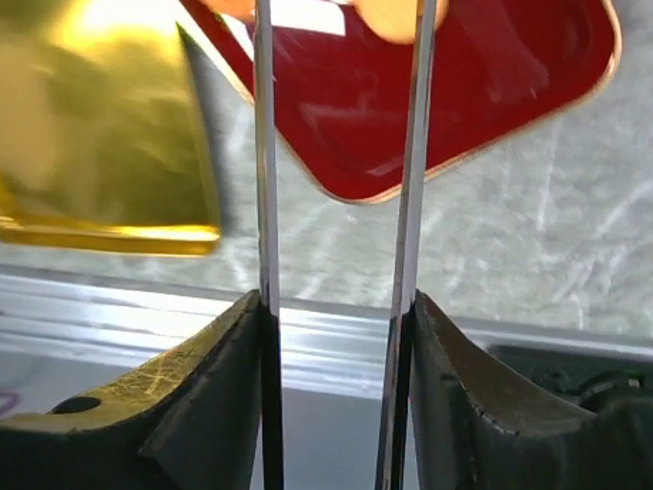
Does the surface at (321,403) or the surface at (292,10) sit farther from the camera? surface at (321,403)
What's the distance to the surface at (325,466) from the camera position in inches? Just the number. 20.9
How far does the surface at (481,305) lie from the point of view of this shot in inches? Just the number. 14.7
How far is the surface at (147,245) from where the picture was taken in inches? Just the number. 15.2
